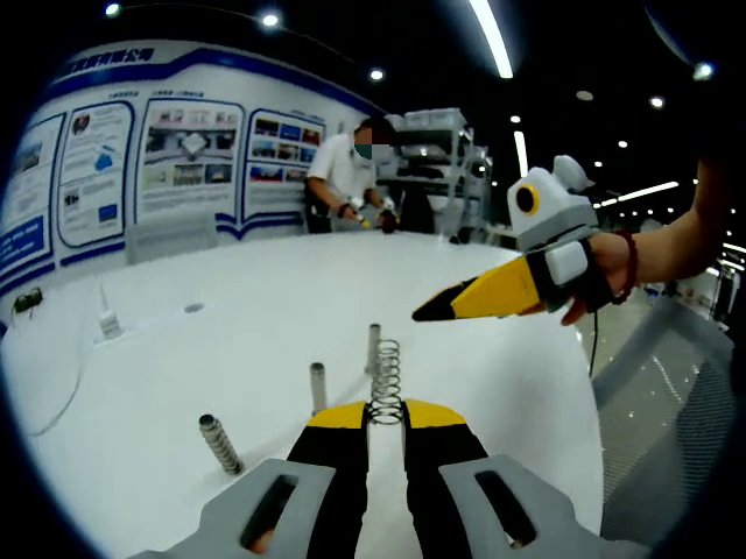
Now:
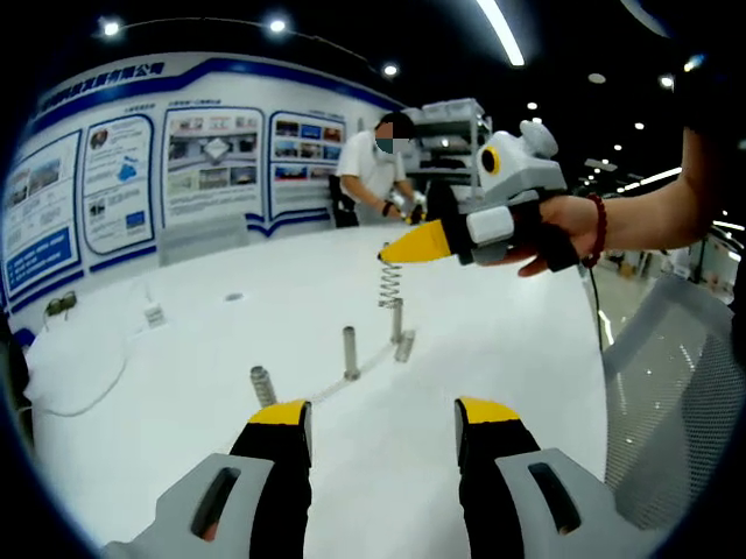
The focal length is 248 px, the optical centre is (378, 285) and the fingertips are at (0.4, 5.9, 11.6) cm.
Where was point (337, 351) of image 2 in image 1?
[304, 386]
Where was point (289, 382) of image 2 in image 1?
[247, 422]
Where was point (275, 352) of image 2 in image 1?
[234, 380]
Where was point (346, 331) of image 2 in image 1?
[314, 368]
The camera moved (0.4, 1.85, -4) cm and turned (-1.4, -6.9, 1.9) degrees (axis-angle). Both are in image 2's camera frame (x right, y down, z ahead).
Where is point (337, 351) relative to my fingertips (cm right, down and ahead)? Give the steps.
In image 1: (304, 386)
Lens distortion: too large to triangulate
Depth by eye ≈ 29.0 cm
Right of the camera ≈ -5.0 cm
Down from the camera ≈ 7.9 cm
From the fingertips = (right, down, depth) - fingertips = (-5.0, 7.9, 29.0) - (0.4, 5.9, 11.6) = (-5.4, 2.0, 17.4) cm
Between the fingers? no
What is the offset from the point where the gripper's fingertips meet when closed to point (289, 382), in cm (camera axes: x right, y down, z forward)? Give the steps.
In image 1: (247, 422)
Lens distortion: too large to triangulate
Depth by eye ≈ 23.1 cm
Right of the camera ≈ -9.2 cm
Down from the camera ≈ 10.0 cm
From the fingertips = (right, down, depth) - fingertips = (-9.2, 10.0, 23.1) - (0.4, 5.9, 11.6) = (-9.6, 4.1, 11.5) cm
Between the fingers? no
